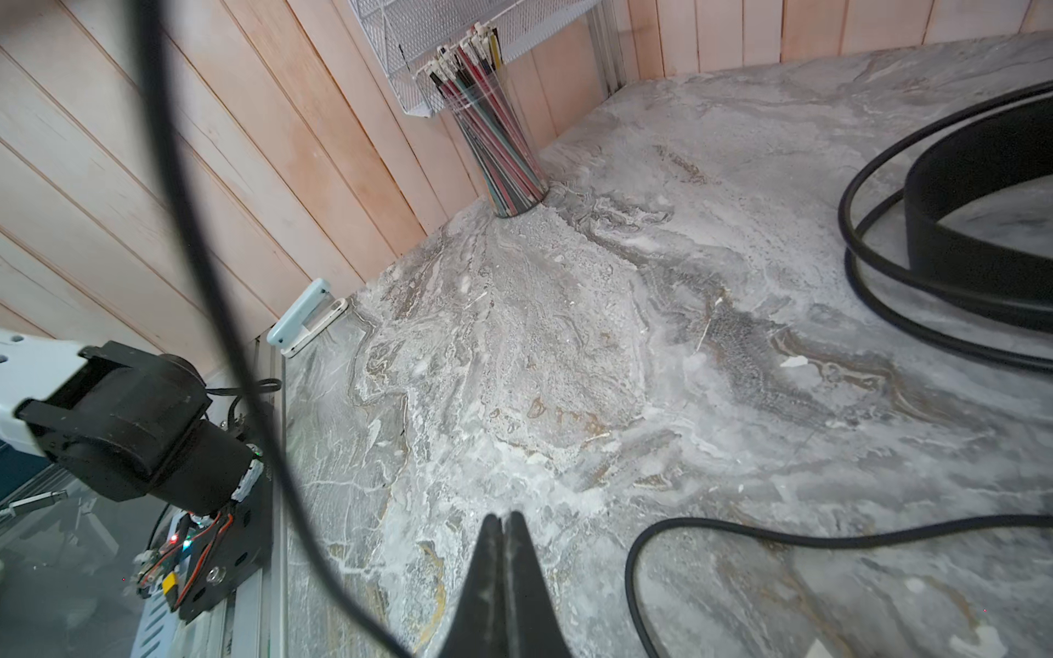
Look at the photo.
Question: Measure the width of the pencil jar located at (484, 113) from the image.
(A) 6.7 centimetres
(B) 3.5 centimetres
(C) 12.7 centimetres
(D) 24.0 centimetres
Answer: A

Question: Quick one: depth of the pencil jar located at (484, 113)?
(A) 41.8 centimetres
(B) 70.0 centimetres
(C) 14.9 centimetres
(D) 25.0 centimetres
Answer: A

